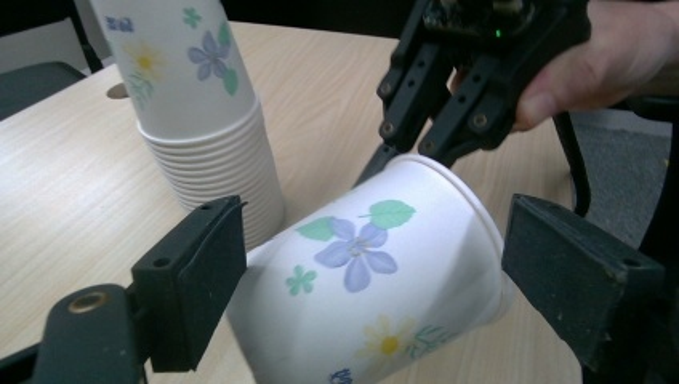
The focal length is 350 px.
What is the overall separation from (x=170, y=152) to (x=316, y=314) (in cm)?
14.0

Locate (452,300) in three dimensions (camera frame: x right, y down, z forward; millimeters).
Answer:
(32, 30, 98)

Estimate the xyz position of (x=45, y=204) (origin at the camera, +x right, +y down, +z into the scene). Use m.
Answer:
(-0.260, 0.010, 0.304)

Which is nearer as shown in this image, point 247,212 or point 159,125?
point 159,125

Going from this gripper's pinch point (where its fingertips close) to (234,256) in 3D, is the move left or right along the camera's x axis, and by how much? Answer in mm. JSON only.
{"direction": "left", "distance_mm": 37}

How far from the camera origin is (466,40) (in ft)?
0.500

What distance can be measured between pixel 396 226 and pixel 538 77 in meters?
0.099

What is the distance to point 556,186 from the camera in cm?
29.2

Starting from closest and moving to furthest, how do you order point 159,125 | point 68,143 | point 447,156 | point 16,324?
point 447,156 < point 159,125 < point 16,324 < point 68,143

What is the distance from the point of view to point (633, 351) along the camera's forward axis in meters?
0.062

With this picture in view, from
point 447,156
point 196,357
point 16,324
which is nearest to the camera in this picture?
point 196,357

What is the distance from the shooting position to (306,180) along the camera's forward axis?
311mm

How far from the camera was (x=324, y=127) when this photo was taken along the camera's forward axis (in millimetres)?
368

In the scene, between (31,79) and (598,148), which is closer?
(31,79)

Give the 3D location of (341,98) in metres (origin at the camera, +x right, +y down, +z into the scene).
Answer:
(0.002, -0.111, 0.409)

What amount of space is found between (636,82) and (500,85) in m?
0.084

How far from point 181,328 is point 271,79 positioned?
42.6 cm

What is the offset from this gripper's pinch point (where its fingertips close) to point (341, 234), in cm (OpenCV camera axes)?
(-0.9, 0.5, -0.7)

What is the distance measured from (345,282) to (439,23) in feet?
0.414

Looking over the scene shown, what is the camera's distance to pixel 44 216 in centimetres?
29.2

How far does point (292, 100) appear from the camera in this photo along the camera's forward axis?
1.342ft

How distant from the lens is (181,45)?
161 millimetres

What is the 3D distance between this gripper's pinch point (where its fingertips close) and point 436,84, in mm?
91

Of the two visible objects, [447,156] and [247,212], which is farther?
[247,212]

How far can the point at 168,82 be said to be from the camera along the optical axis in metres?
0.169

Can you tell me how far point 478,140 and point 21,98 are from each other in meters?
1.235

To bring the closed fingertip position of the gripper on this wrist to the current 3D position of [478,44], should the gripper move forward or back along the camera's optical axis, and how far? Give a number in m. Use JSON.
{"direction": "forward", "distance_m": 0.036}
